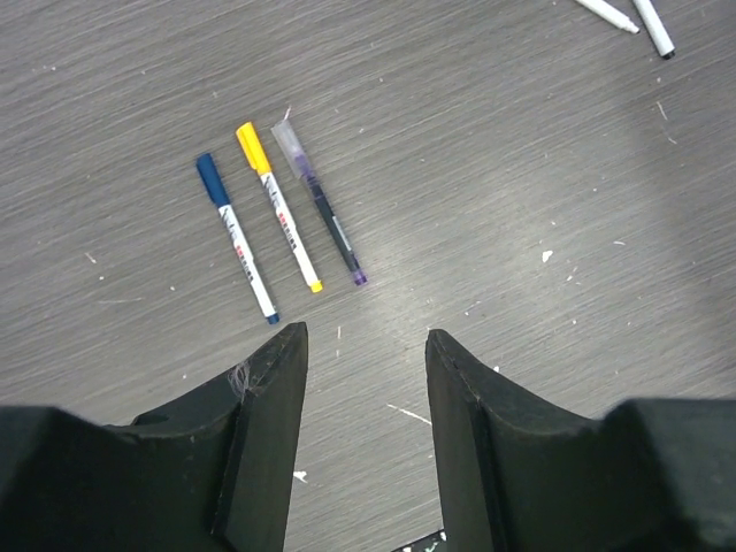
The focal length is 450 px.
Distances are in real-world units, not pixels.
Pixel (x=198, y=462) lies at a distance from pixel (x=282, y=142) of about 32 centimetres.
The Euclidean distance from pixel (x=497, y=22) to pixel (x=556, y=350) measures 27 centimetres.
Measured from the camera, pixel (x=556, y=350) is 39 centimetres away.
